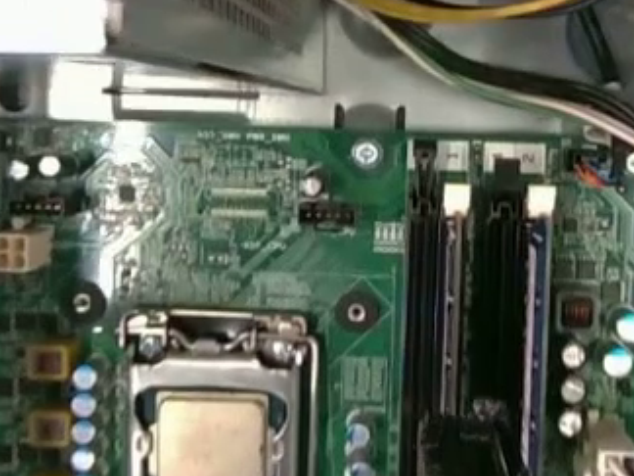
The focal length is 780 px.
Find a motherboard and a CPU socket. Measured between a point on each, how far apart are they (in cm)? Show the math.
Motherboard: pixel (81, 343), depth: about 21.1 cm
CPU socket: pixel (224, 379), depth: about 20.6 cm
Offset across the image: about 4.1 cm
Depth offset = 21.1 - 20.6 = 0.5 cm
Straight-line distance = sqrt(offset across the image^2 + depth offset^2) = sqrt(4.1^2 + 0.5^2) = 4.1 cm
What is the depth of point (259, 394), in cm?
20.6
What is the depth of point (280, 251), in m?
0.211
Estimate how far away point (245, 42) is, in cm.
11.9
